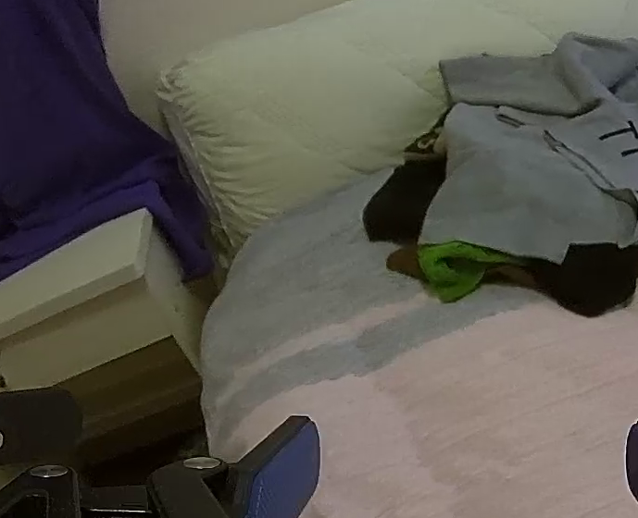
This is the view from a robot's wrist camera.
[request] Would you say the spot at (538, 324) or the spot at (51, 79) is farther from the camera? Answer in a sentence.
[reply] The spot at (51, 79) is the more distant one.
[request] Would the spot at (290, 153) be more than 2000 mm from the camera in this shot? Reply YES or NO.
[reply] NO
[request] Depth reading at the spot at (530, 34)? Tell me briefly.
[reply] 986 mm or so.
[request] As seen in the photo, which lies farther from the camera: the spot at (140, 31) or the spot at (544, 352)? Answer in a sentence.
[reply] The spot at (140, 31) is deeper.
[request] Guess how far the spot at (502, 35) is from the lens. Tell me briefly.
[reply] 987 mm, roughly.
[request] Find the real distance, not the image one, between the spot at (530, 34) and the spot at (538, 324). Tell me briefly.
[reply] 531 mm
